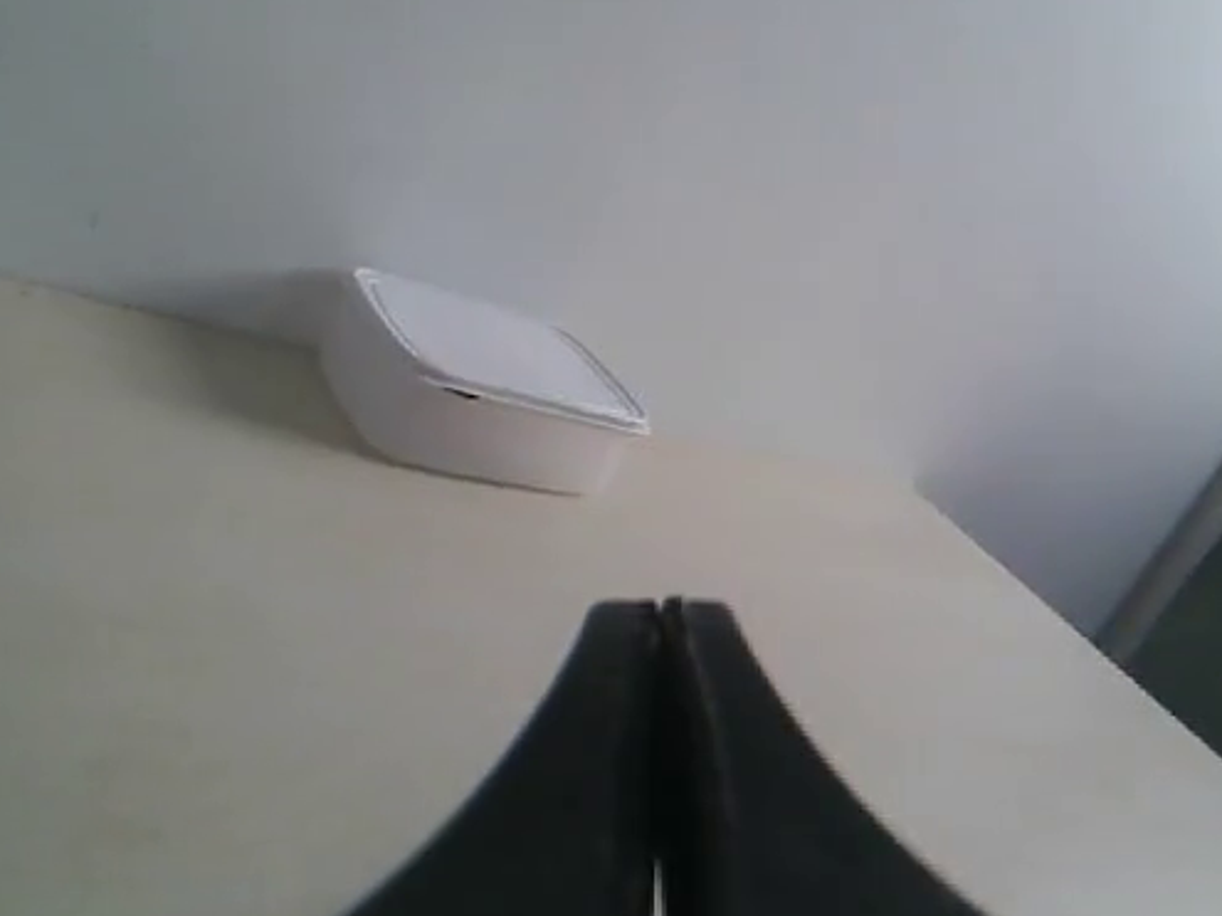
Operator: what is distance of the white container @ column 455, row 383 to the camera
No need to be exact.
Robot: That's 0.67 metres.
